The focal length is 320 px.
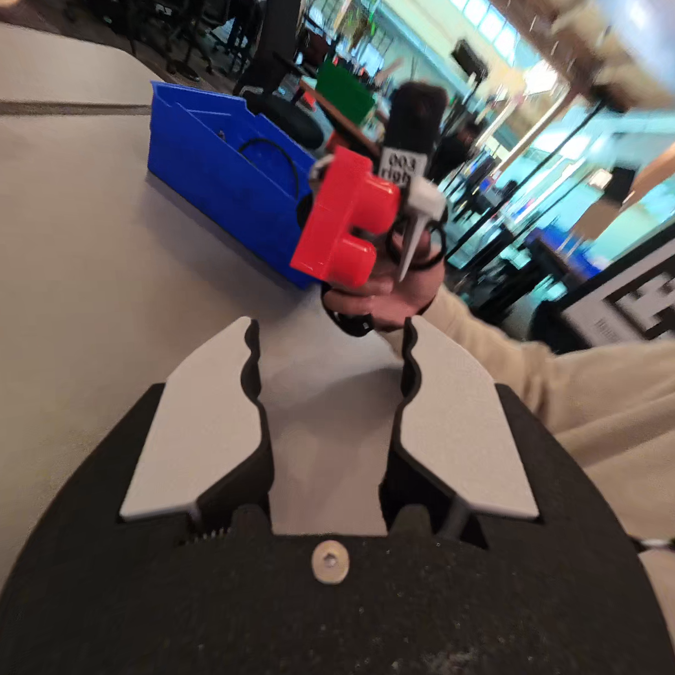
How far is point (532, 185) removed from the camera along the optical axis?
4.92 metres

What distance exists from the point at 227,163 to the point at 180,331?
0.733 ft

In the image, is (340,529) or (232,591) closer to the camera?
(232,591)

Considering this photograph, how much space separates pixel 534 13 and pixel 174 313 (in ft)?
24.22

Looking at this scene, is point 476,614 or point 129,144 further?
point 129,144

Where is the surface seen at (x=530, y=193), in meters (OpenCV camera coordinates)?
(2.884, -2.166, 4.811)

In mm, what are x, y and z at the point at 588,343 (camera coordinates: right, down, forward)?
(540, 14, 689)

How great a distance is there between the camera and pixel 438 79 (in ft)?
16.56

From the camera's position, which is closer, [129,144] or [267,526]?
[267,526]

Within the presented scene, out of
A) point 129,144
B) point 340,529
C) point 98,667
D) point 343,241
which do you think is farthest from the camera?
point 129,144

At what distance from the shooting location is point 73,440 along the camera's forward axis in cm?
20.1

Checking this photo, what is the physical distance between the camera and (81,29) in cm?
209.8

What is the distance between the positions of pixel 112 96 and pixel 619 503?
86.3 cm

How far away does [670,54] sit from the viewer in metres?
2.95

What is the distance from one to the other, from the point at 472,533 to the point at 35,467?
0.790ft

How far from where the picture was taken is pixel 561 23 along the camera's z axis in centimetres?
469.7

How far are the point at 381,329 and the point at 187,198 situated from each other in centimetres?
32.7

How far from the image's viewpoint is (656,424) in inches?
13.42

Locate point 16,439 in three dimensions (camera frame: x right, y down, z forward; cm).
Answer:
(-19.2, 6.1, 18.6)

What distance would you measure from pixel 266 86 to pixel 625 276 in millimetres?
1897

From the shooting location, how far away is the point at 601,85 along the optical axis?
190.57 inches

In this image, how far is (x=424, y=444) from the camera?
0.237 feet

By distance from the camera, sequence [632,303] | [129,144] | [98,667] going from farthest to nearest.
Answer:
1. [632,303]
2. [129,144]
3. [98,667]
